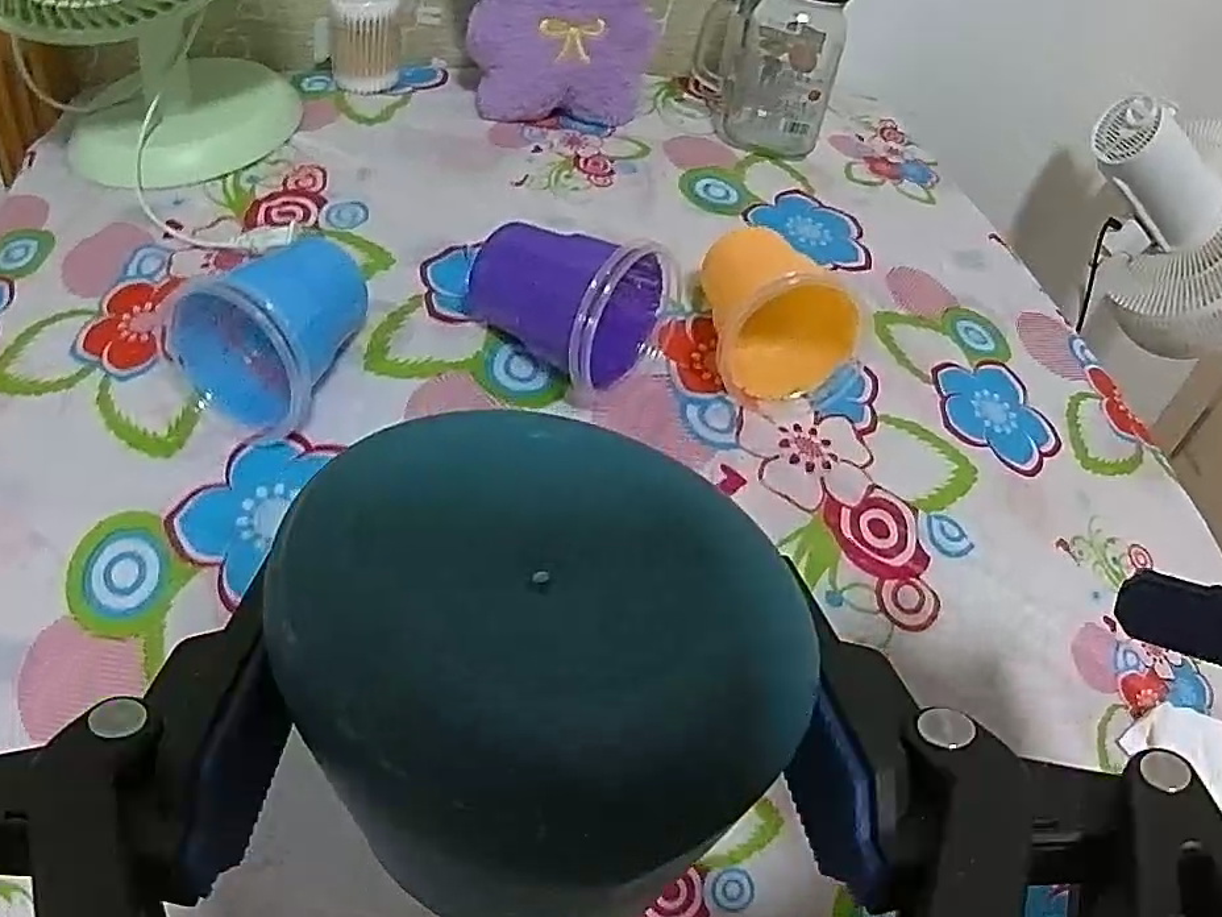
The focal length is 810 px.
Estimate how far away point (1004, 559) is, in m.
0.324
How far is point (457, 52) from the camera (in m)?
0.639
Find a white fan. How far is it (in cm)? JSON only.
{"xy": [1201, 235], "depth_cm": 61.3}
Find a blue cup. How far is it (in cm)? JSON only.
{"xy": [266, 326], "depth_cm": 30.4}
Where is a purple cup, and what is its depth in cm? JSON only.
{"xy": [568, 301], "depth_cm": 34.4}
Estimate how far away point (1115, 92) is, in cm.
74.3
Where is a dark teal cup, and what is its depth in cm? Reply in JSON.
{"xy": [536, 656], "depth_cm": 7.4}
